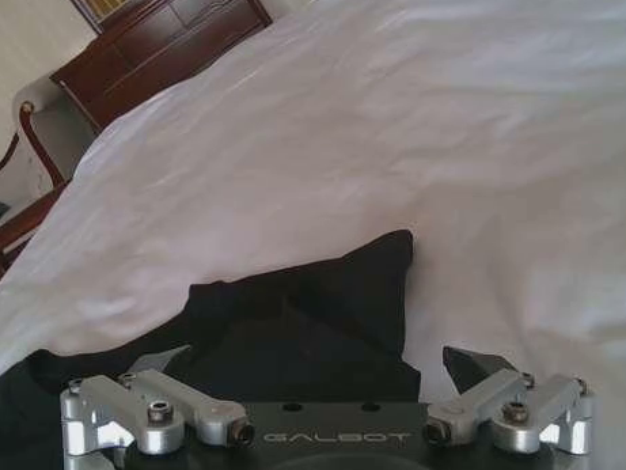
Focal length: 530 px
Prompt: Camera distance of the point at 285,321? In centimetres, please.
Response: 34.2 centimetres.

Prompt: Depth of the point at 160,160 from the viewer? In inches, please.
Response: 32.4 inches.

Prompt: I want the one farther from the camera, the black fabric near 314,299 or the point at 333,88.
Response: The point at 333,88.

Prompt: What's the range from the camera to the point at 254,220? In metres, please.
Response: 0.467 metres.

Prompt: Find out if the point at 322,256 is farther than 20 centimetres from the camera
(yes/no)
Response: Yes.

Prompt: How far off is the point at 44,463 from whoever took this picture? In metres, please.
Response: 0.343 metres.

